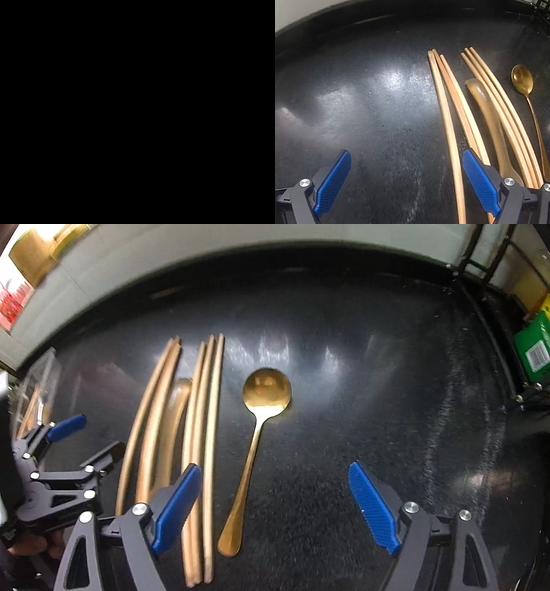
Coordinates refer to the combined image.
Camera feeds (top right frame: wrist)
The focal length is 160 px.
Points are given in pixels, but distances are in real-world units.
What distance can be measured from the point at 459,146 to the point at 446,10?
0.804 ft

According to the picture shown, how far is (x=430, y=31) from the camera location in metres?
0.208

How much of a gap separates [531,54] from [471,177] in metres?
0.261

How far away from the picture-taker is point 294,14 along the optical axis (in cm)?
15.7

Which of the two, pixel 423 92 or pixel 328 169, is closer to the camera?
pixel 328 169

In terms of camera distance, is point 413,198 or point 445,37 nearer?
point 413,198

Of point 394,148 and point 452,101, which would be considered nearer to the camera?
point 394,148

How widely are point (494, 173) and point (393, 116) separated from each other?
0.336 feet

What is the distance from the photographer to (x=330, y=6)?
0.591 ft

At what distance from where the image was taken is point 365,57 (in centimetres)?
18.0

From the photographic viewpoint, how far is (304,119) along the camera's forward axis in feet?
0.465

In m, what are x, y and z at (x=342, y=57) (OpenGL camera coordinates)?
(-0.092, 0.071, -0.180)

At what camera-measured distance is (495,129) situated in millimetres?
140

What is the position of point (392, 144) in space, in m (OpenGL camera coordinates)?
(-0.018, -0.030, -0.137)

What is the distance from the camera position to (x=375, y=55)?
18.3cm

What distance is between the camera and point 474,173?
94 millimetres

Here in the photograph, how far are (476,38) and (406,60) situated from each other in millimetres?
123
